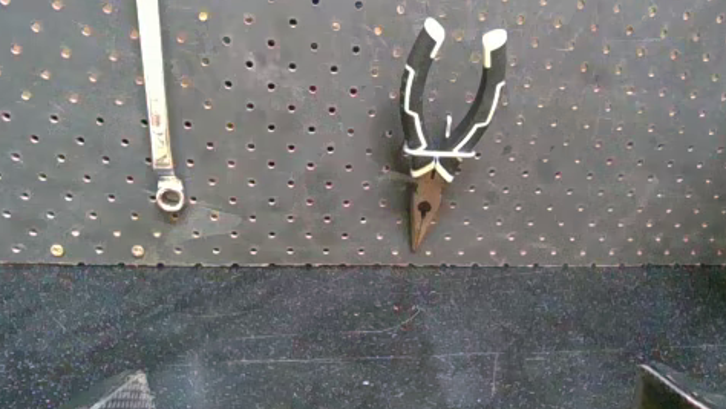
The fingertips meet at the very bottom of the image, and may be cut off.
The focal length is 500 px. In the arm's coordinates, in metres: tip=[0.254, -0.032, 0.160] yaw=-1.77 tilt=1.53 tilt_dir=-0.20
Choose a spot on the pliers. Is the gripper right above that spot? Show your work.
Pliers: at (418, 89)
Spot straight below the gripper: below the image
Gap right in the image ≈ 0.008 m
Gap up in the image ≈ 0.225 m
Image right, in the arm's axes = (cos(yaw), sin(yaw)) = (cos(-1.77), sin(-1.77)) = (-0.198, -0.980)
Image up, in the arm's axes = (-sin(yaw), cos(yaw)) = (0.980, -0.198)
Move = gap right × image right + gap up × image up = 0.008 × (-0.198, -0.980) + 0.225 × (0.980, -0.198) = (0.219, -0.052) m
New position = tip + move = (0.254, -0.032) + (0.219, -0.052) = (0.473, -0.084) m
Length of the move = √(0.219² + (-0.052)²) = 0.225 m
Lined up (within 0.02 m)? 0.225 ≥ 0.02, so no
